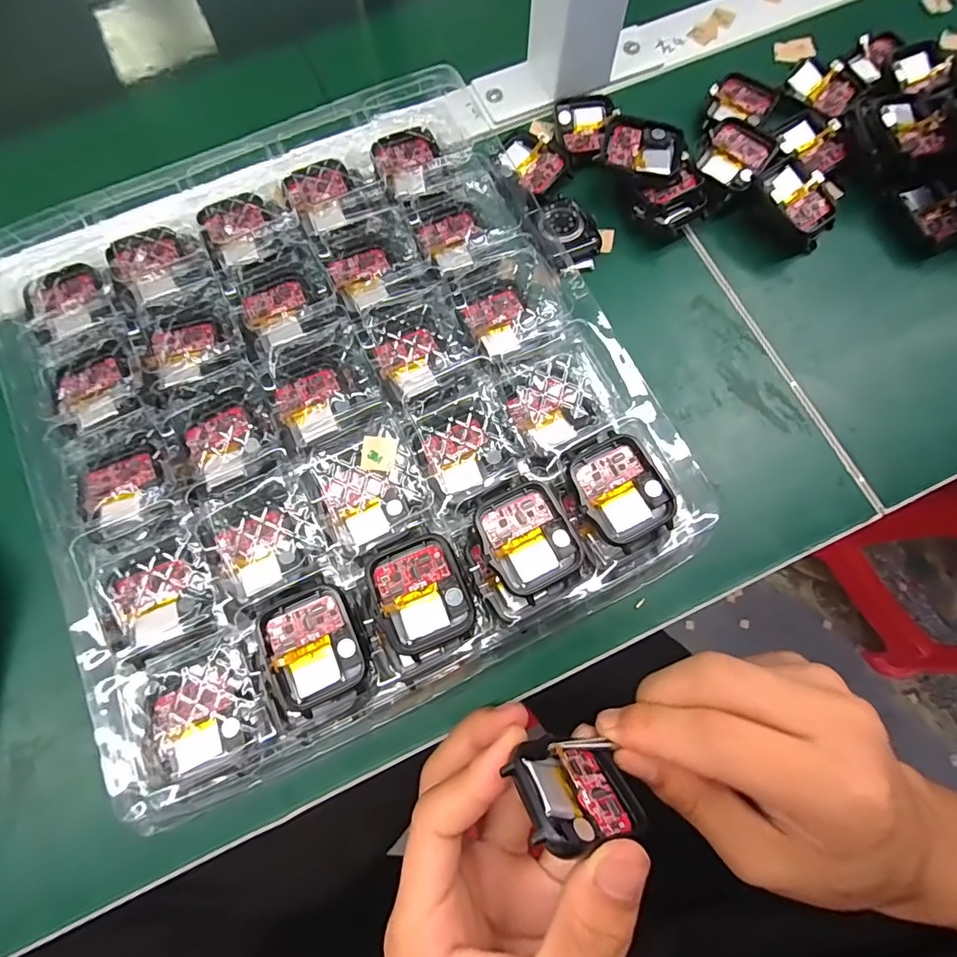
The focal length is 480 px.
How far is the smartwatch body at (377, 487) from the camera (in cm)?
22.0
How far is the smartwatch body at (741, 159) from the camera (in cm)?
27.6
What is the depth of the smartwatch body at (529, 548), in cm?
20.7
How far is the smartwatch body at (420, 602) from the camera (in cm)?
20.1
